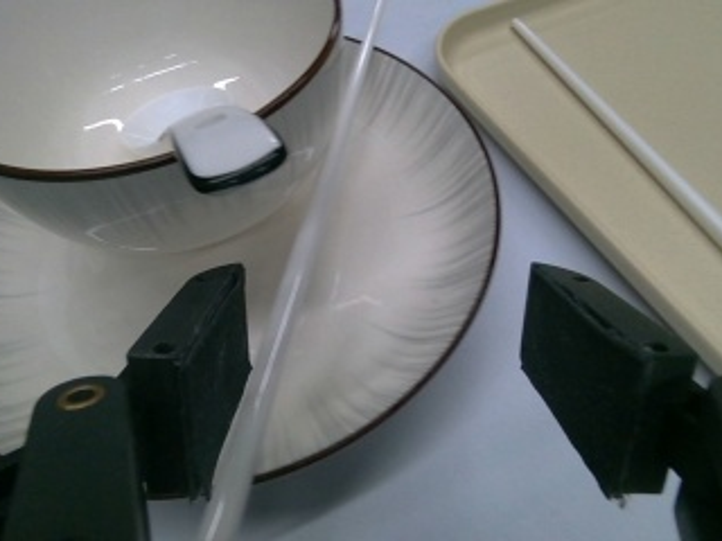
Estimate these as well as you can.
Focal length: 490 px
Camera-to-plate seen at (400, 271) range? 16.3 centimetres
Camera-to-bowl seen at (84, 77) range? 16.4 centimetres
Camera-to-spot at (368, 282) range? 16.3 centimetres
